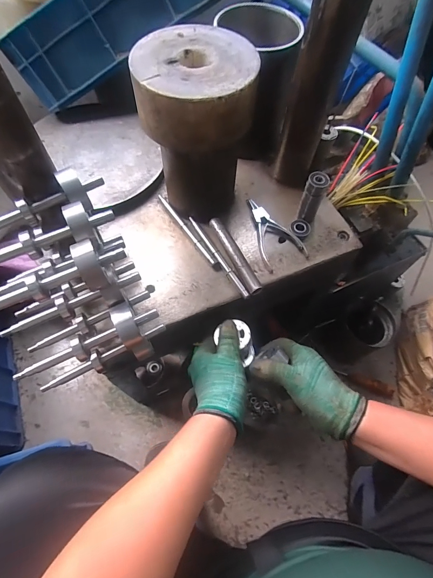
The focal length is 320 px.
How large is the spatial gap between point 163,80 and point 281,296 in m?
0.545

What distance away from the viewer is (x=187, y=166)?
0.439 meters

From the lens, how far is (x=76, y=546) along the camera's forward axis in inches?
10.96

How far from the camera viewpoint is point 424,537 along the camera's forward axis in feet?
1.243

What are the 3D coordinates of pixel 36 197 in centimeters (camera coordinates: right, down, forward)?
(-21.3, -10.8, 37.8)

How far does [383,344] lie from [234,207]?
48.6 cm

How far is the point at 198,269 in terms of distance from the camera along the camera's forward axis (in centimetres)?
49.2

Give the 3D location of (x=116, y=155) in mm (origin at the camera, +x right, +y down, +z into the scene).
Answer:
(-178, -239, 568)

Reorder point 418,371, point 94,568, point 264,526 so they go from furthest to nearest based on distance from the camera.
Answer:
point 418,371 > point 264,526 > point 94,568

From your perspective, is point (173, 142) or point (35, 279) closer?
point (35, 279)

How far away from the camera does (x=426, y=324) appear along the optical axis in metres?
0.772

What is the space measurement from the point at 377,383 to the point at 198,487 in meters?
0.634

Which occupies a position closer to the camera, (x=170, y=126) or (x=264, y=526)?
(x=170, y=126)

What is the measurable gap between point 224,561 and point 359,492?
404mm

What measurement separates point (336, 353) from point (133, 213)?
23.83 inches

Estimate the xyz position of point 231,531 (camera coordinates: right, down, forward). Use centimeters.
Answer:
(3.3, 53.2, 69.9)

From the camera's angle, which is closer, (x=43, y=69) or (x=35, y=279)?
(x=35, y=279)

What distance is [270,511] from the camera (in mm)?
718

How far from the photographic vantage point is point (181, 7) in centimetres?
53.2

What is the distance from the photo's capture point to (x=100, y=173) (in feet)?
1.781

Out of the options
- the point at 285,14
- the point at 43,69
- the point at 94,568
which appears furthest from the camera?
the point at 43,69

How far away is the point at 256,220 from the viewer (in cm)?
52.0

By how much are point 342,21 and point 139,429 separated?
84.9 cm
